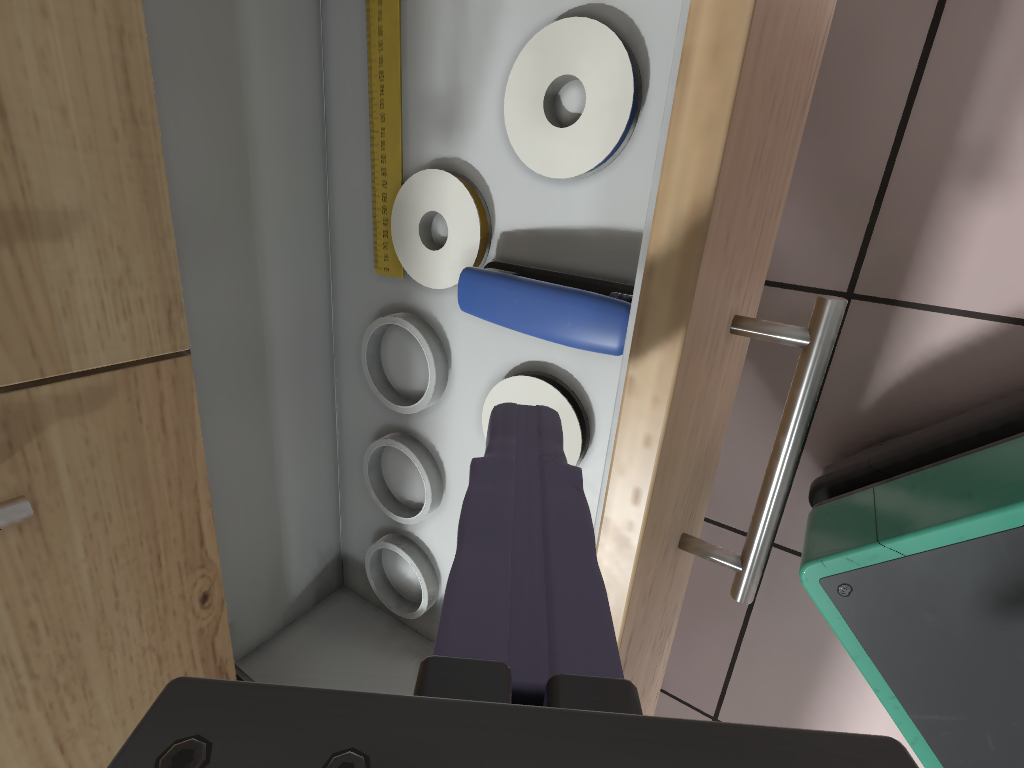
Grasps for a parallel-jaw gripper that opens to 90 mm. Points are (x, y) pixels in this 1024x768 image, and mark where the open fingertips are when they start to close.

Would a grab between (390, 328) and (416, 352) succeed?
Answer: No

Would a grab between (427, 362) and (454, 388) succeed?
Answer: Yes

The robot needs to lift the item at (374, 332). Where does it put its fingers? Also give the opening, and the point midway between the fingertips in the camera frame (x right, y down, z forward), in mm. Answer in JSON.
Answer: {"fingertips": [[387, 302], [399, 336]], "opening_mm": 32, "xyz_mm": [-107, -58, 470]}

